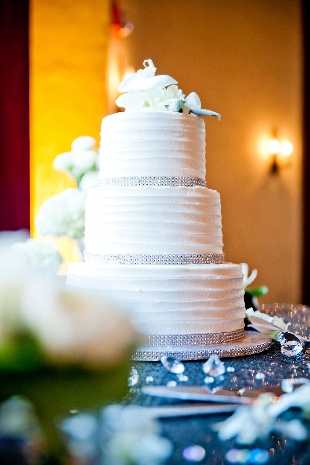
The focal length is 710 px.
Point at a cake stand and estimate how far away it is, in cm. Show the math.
Pixel: (206, 350)
Edge pixels: (132, 357), (271, 343)
Apparent size = sqrt((271 - 132)^2 + (357 - 343)^2) = 140 px
True size ≈ 19.3 cm
Distance from the camera = focal length * true size / apparent size = 710 * 19.3 / 140 = 97.9 cm
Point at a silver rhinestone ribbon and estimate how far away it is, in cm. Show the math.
Pixel: (154, 259)
Edge pixels: (84, 257), (223, 259)
Apparent size = sqrt((223 - 84)^2 + (259 - 257)^2) = 139 px
True size ≈ 20.6 cm
Distance from the camera = focal length * true size / apparent size = 710 * 20.6 / 139 = 105.2 cm
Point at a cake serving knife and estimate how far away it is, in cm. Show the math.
Pixel: (209, 396)
Edge pixels: (142, 392), (283, 392)
Apparent size = 283 - 142 = 141 px
True size ≈ 15.6 cm
Distance from the camera = focal length * true size / apparent size = 710 * 15.6 / 141 = 78.6 cm
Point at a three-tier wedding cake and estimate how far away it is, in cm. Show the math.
Pixel: (160, 220)
Edge pixels: (136, 73), (178, 341)
Apparent size = sqrt((178 - 136)^2 + (341 - 73)^2) = 271 px
True size ≈ 40.3 cm
Distance from the camera = focal length * true size / apparent size = 710 * 40.3 / 271 = 105.6 cm
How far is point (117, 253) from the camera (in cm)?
104.6
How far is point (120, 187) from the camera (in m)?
1.065
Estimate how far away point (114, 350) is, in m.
0.565
